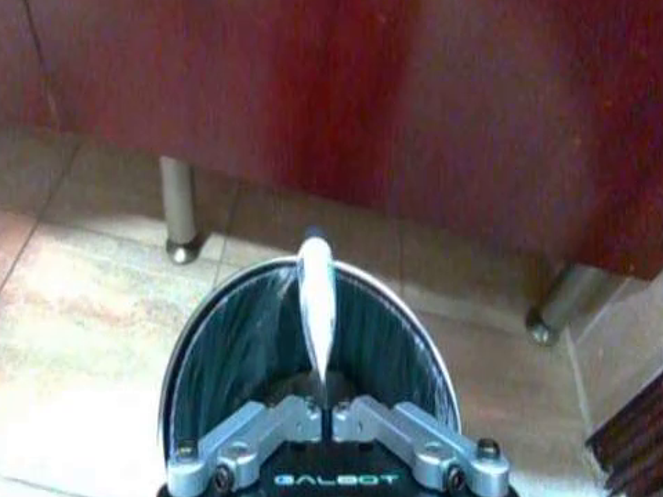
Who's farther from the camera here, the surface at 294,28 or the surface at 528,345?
That would be the surface at 528,345.
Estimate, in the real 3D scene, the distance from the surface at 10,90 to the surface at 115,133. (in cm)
About 12.1 centimetres apart.
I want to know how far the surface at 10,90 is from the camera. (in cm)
Maybe 48.9 centimetres.
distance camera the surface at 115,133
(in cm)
About 51.8 centimetres from the camera.
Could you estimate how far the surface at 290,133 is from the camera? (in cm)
I'd estimate 49.8 centimetres.
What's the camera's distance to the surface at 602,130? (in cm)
47.1 centimetres, roughly.
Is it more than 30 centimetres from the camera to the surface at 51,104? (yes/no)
Yes.
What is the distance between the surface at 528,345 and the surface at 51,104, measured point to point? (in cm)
Roughly 73.3 centimetres in a straight line.
